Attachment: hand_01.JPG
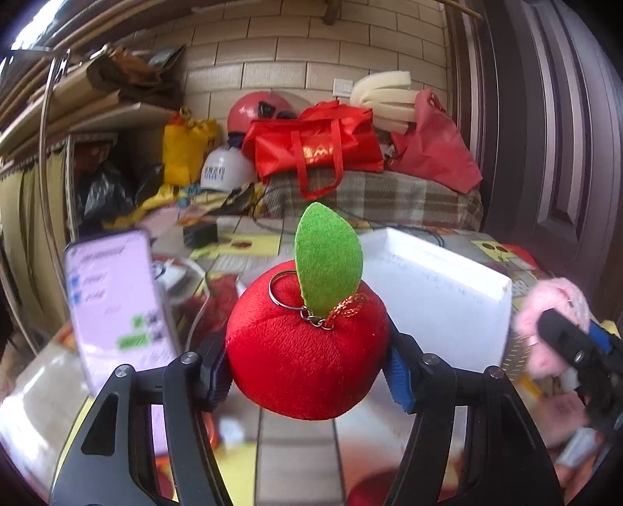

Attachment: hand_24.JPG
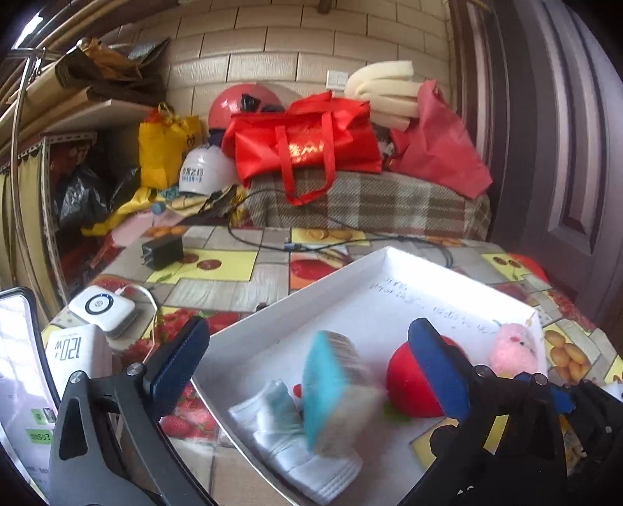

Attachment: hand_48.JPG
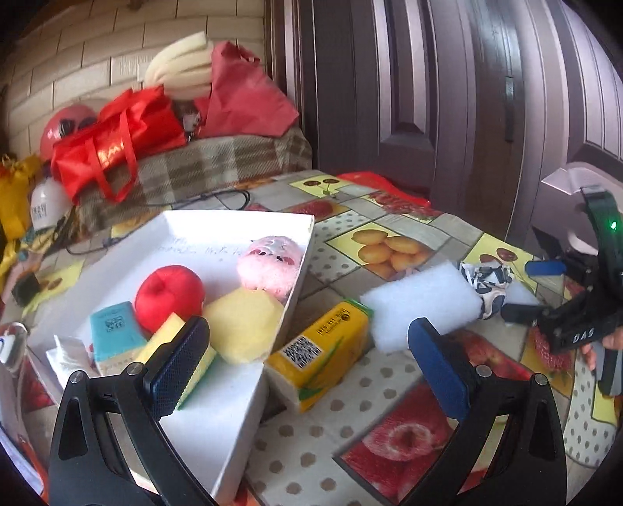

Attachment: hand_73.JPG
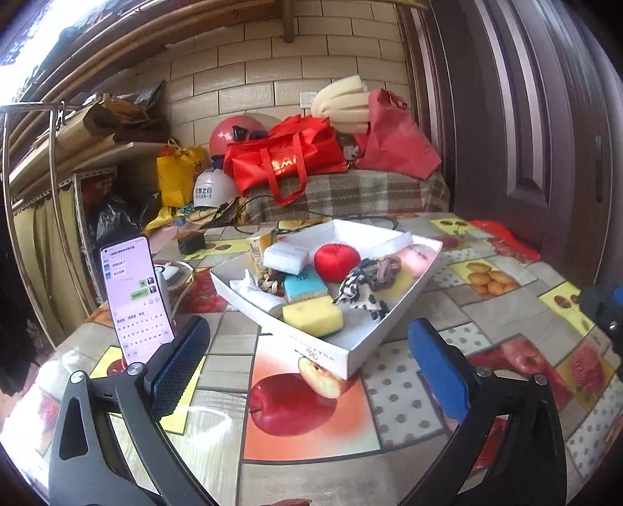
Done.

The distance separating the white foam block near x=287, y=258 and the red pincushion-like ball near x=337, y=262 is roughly 74 millimeters.
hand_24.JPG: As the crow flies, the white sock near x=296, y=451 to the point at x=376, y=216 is 582 millimeters.
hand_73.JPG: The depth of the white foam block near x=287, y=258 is 296 millimeters.
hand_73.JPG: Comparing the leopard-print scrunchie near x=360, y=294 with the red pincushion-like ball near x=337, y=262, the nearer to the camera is the leopard-print scrunchie.
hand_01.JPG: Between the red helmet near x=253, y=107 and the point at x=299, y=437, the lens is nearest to the point at x=299, y=437.
